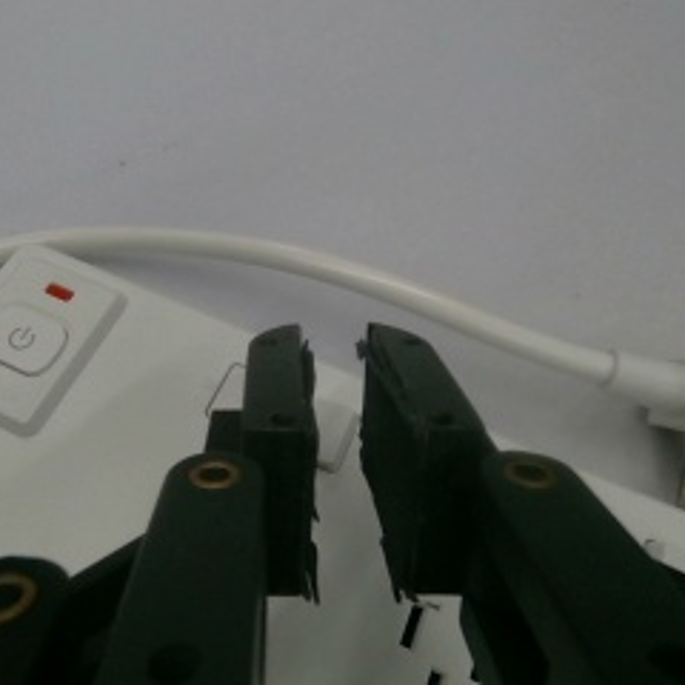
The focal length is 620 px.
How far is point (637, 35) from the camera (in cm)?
23.1
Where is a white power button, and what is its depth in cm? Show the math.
Location: (21, 341)
Opposite edges: (9, 367), (37, 311)
Size in pixels = √((37 − 9)² + (367 − 311)²) = 63 px
Physical size ≈ 1.4 cm
Distance = focal length × physical size / size in pixels = 620 × 1.4 / 63 = 13.8 cm
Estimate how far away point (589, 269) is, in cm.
17.8
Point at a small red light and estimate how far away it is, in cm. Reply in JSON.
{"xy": [55, 289], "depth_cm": 14.1}
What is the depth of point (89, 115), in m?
0.21
